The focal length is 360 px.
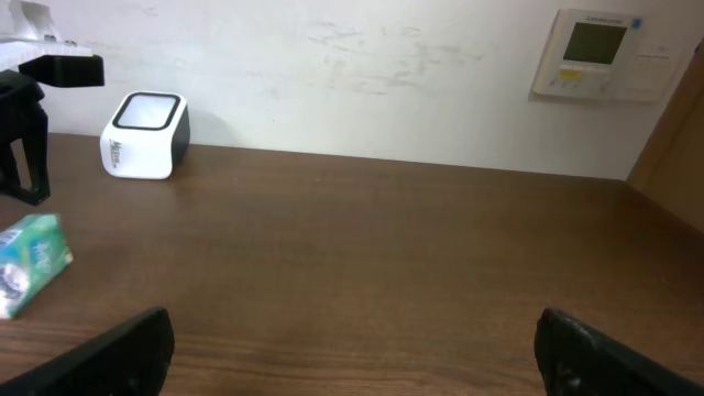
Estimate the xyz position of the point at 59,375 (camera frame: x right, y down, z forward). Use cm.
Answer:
(-5.0, 3.1, 6.1)

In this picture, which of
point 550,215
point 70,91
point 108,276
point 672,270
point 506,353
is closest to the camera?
point 506,353

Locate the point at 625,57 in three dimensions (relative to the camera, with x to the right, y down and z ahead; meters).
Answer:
(0.467, -0.234, 0.596)

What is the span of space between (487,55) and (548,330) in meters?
0.585

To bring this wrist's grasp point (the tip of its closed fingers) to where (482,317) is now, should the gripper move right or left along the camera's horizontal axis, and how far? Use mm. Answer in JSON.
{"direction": "right", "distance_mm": 125}

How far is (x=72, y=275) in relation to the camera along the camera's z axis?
324mm

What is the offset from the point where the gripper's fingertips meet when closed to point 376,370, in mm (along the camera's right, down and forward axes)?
(22, 98, 178)

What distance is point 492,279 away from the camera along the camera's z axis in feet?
1.254

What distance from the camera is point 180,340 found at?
277mm

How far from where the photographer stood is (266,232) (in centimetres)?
41.3

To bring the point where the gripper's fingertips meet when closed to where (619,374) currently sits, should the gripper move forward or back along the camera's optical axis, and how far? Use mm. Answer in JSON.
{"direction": "back", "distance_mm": 29}

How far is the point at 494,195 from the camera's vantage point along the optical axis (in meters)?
0.570

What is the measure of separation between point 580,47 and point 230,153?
1.990 ft

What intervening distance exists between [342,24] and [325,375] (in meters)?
0.486

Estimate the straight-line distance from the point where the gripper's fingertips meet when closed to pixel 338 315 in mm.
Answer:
233

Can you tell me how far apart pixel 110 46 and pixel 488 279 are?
0.629 m

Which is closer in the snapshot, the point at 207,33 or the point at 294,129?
the point at 207,33

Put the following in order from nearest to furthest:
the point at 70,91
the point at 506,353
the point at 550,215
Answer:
the point at 506,353 < the point at 550,215 < the point at 70,91

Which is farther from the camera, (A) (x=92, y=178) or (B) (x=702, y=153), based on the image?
(B) (x=702, y=153)

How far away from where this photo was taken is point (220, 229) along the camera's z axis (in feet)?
1.348

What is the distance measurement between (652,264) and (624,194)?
0.234 meters

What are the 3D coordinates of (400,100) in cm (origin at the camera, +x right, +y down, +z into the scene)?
(8.9, -16.3, 60.7)

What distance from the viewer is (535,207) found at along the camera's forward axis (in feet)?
1.794

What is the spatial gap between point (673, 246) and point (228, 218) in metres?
0.601

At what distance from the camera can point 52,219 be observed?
1.033ft

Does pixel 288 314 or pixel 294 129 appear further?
pixel 294 129

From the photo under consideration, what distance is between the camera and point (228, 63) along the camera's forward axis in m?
0.564
